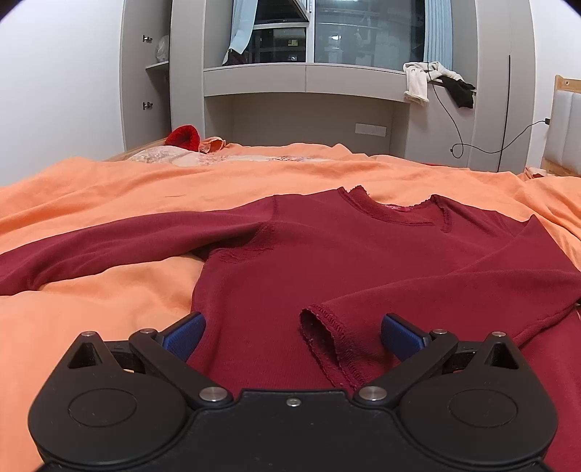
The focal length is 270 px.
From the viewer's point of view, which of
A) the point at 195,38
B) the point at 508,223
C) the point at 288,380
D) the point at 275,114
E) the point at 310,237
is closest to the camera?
the point at 288,380

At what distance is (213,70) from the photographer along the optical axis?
147.6 centimetres

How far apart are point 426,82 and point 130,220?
177.0cm

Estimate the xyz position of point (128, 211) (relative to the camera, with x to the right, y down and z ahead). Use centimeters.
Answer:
(-27.4, -6.7, 37.8)

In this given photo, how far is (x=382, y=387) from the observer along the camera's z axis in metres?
0.065

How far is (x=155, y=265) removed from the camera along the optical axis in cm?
22.6

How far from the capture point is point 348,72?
55.23 inches

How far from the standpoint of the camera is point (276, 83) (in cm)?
149.9

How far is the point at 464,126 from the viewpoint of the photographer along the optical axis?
55.53 inches

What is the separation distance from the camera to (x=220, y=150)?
3.903 feet

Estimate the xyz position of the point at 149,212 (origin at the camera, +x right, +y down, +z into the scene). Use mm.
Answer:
(-232, -63, 380)

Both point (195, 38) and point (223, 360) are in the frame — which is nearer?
point (223, 360)

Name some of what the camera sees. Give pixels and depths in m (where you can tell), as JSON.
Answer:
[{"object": "orange bedsheet", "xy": [109, 189], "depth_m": 0.432}, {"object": "pale patterned cloth", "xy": [218, 158]}, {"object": "window", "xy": [363, 36]}, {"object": "padded headboard", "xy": [567, 127]}, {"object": "cuff", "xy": [327, 338], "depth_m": 0.173}]

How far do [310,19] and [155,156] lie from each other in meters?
1.961

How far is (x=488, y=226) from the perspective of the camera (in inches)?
12.96

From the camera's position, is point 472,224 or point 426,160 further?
point 426,160

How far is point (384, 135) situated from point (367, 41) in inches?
37.81

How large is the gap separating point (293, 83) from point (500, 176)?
55.69 inches
